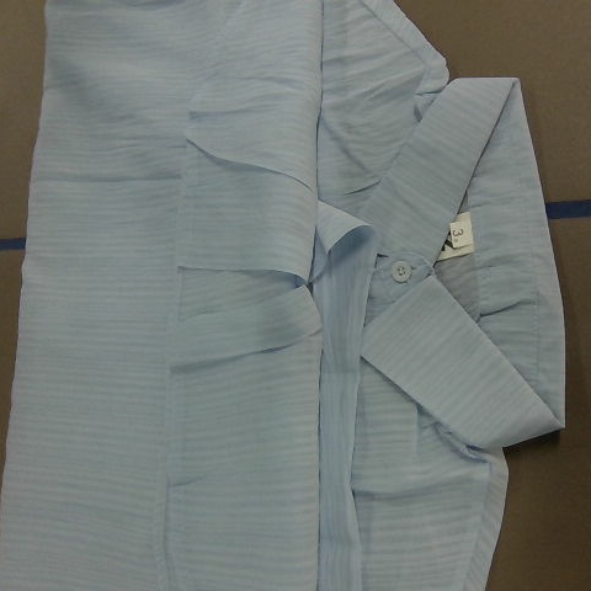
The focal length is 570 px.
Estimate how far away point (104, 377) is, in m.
0.387
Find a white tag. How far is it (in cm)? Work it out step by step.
Pixel: (459, 243)
Endpoints: (451, 223), (457, 257)
Size in pixels = √((457 − 451)² + (257 − 223)²) = 35 px
Physical size ≈ 2.0 cm
Depth = focal length × physical size / size in pixels = 570 × 2.0 / 35 = 32.6 cm
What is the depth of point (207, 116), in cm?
40.8
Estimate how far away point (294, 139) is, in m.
0.373
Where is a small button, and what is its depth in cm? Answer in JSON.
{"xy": [402, 270], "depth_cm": 33.2}
